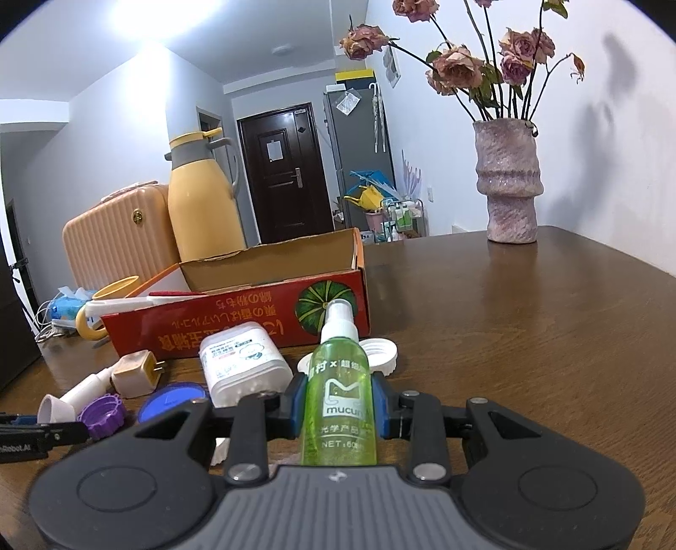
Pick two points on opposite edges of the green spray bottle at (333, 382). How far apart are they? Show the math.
Actual size ≈ 2.6 cm
Endpoints: (307, 382), (370, 382)
Size in the image = 370 - 307 = 63 px
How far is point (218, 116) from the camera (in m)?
3.530
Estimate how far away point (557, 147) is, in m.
0.546
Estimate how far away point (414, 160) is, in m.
2.001
